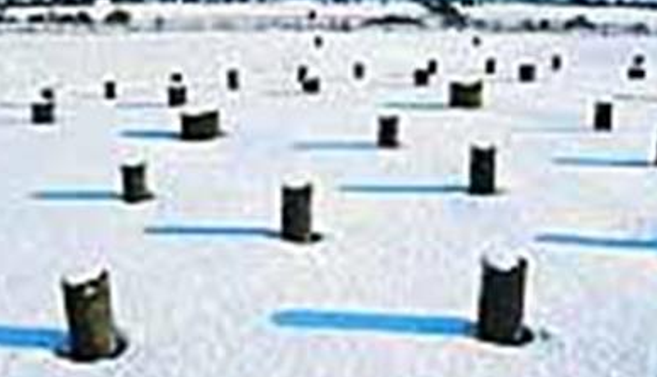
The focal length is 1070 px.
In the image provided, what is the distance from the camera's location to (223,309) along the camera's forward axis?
9.06 meters

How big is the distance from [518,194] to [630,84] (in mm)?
13054

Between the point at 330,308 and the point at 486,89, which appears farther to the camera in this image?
the point at 486,89

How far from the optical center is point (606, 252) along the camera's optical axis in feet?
34.9

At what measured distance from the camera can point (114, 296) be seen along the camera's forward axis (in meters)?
9.38

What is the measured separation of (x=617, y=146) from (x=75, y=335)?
34.2ft

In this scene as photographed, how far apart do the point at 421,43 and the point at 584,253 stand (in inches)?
1227

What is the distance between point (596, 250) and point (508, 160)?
4315mm

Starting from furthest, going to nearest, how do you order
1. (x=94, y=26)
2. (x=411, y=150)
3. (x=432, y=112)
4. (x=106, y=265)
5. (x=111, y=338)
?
1. (x=94, y=26)
2. (x=432, y=112)
3. (x=411, y=150)
4. (x=106, y=265)
5. (x=111, y=338)

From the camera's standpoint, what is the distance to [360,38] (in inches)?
1709

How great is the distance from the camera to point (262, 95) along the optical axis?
22.5 m

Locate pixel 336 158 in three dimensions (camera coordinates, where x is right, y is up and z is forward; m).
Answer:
(0.12, 0.42, 15.15)

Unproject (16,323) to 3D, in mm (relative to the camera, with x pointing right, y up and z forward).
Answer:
(-2572, -1112, 8865)

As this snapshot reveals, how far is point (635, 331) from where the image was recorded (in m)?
8.58

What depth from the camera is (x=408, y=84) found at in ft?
79.4

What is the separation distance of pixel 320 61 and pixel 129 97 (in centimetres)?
1135

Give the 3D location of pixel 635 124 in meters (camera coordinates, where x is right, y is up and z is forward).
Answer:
(5.25, 1.09, 18.29)

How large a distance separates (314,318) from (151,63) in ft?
86.2

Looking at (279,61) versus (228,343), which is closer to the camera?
(228,343)

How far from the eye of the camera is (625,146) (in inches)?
637

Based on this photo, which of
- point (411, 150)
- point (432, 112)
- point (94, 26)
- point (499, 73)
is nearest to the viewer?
point (411, 150)

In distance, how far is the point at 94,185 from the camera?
13641 mm

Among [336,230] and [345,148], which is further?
[345,148]
